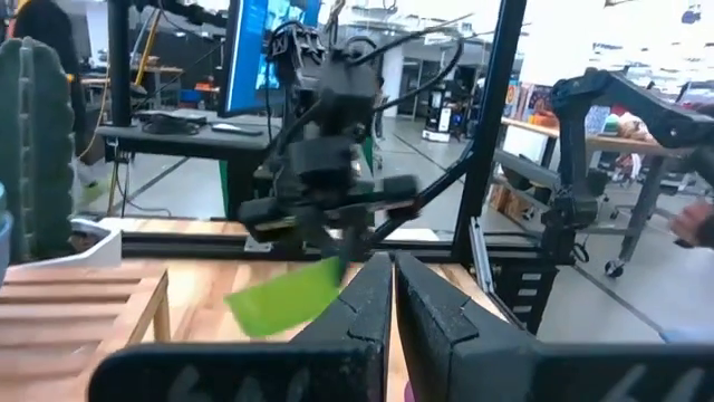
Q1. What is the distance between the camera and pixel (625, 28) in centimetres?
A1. 347.8

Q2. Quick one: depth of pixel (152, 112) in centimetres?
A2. 109.1

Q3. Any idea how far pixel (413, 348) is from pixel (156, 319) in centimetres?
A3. 32.2

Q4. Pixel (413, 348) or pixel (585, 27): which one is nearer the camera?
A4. pixel (413, 348)

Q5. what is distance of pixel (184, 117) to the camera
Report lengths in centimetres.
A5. 110.2

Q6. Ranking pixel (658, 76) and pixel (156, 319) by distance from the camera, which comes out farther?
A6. pixel (658, 76)

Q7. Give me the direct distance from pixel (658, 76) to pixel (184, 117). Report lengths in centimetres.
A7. 446.2

